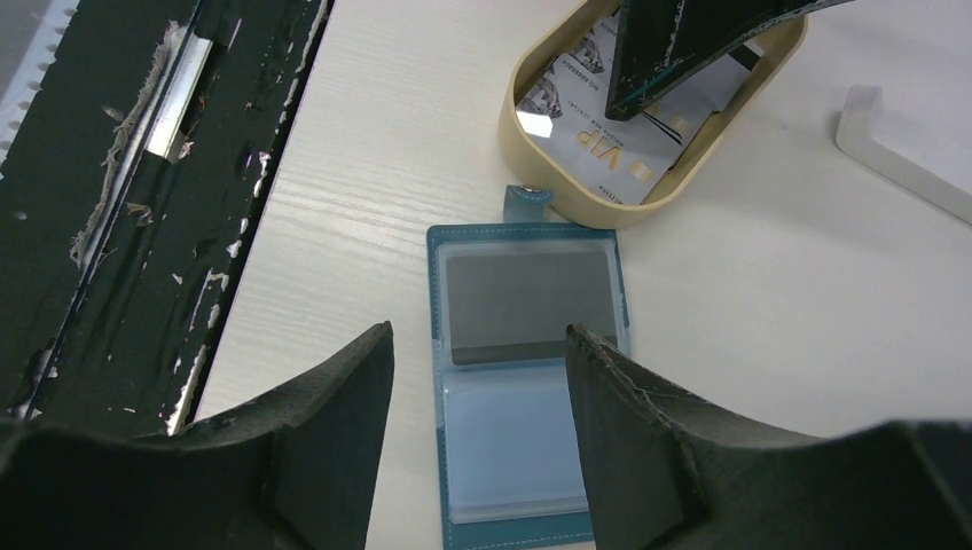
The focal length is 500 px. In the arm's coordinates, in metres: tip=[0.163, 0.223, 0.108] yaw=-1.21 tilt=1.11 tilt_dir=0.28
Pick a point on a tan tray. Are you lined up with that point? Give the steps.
Tan tray: pixel (581, 206)
Spot straight below the gripper: (447, 352)
Offset right in the image ≈ 0.065 m
Offset up in the image ≈ 0.074 m
Image right, in the arm's axes = (cos(yaw), sin(yaw)) = (cos(-1.21), sin(-1.21)) = (0.353, -0.936)
Image up, in the arm's axes = (-sin(yaw), cos(yaw)) = (0.936, 0.353)
Move = offset right × image right + offset up × image up = 0.065 × (0.353, -0.936) + 0.074 × (0.936, 0.353) = (0.092, -0.035) m
New position = tip + move = (0.163, 0.223) + (0.092, -0.035) = (0.255, 0.188) m
Length of the move = √(0.092² + (-0.035)²) = 0.098 m
Lined up (within 0.02 m)? 0.098 ≥ 0.02, so no
